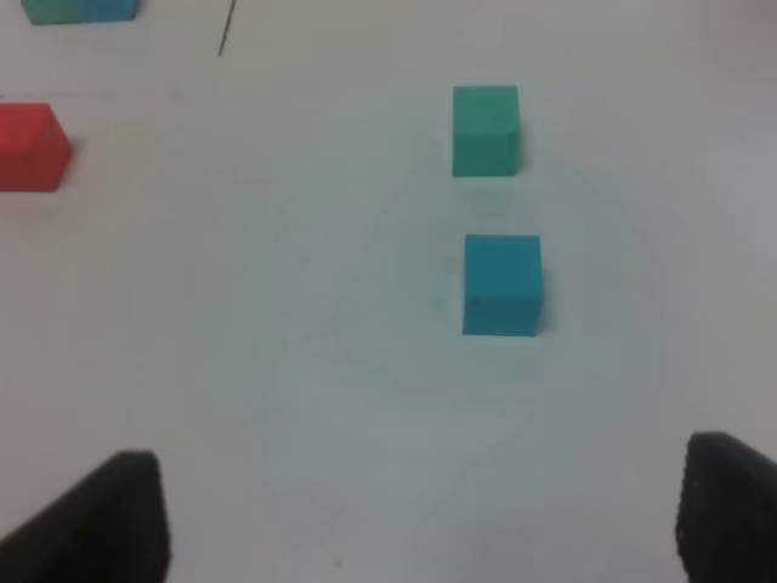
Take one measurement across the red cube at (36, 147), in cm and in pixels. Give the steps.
Physical size ≈ 5.5 cm
Edge pixels: (36, 103), (36, 191)
Apparent size = 191 - 103 = 88 px
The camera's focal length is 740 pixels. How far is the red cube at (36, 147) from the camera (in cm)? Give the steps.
Depth = focal length * physical size / apparent size = 740 * 5.5 / 88 = 46.2 cm
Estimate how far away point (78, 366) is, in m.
0.400
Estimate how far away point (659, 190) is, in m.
0.462
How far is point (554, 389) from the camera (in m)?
0.383
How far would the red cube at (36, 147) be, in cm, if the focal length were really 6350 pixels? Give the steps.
Depth = focal length * physical size / apparent size = 6350 * 5.5 / 88 = 396.9 cm
